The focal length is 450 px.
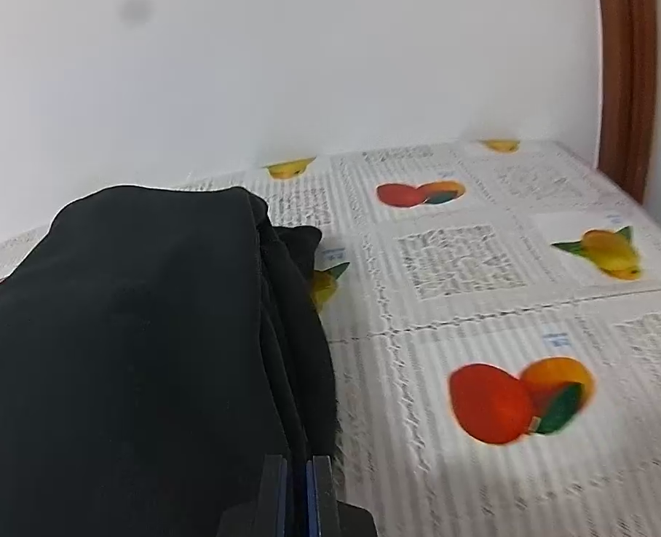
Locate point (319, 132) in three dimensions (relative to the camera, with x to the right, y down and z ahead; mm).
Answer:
(-10, -159, 509)

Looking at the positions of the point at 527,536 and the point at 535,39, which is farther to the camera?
the point at 535,39

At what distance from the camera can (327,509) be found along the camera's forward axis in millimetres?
78

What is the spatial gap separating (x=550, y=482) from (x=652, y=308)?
0.17 metres

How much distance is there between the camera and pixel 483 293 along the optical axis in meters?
0.29

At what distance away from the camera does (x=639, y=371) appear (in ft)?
0.72

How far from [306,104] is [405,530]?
0.44 metres

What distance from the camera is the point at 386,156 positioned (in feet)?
1.64

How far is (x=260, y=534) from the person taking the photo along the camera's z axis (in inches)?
2.71

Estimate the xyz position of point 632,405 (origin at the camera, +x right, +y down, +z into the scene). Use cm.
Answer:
(16.9, 6.6, 20.0)

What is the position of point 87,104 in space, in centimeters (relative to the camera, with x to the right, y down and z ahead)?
(-27.7, -20.7, 45.3)

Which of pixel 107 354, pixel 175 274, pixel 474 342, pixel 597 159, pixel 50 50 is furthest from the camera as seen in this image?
pixel 597 159

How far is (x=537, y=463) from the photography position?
18.5 centimetres

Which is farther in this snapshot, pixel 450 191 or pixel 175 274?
pixel 450 191

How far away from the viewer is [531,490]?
0.572 ft

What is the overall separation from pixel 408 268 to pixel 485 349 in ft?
0.31

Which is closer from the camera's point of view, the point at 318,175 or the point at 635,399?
the point at 635,399

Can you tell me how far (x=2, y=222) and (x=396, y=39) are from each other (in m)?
0.56

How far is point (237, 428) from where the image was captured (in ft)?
0.42

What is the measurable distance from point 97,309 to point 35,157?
43.6 cm

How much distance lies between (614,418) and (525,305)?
0.10m

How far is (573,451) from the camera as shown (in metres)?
0.19

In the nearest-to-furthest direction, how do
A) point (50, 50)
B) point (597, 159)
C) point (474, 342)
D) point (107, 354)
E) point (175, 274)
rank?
point (107, 354) < point (175, 274) < point (474, 342) < point (50, 50) < point (597, 159)
